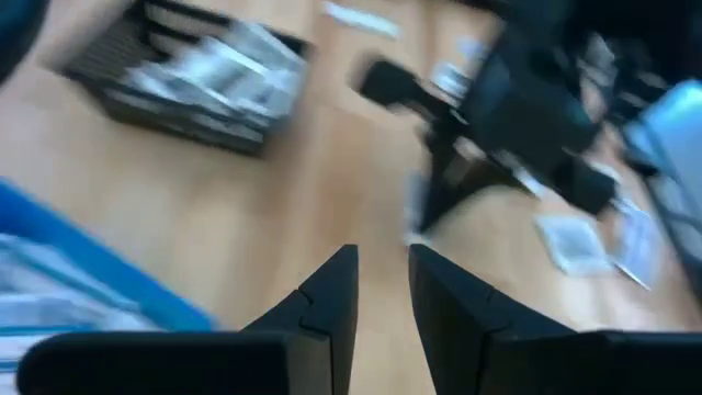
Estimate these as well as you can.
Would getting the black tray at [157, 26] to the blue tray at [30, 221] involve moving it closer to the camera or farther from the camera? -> Closer.
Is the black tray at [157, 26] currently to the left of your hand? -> Yes.
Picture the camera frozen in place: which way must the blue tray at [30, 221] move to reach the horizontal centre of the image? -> Right.
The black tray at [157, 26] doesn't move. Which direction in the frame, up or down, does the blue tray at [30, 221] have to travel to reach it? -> Up.
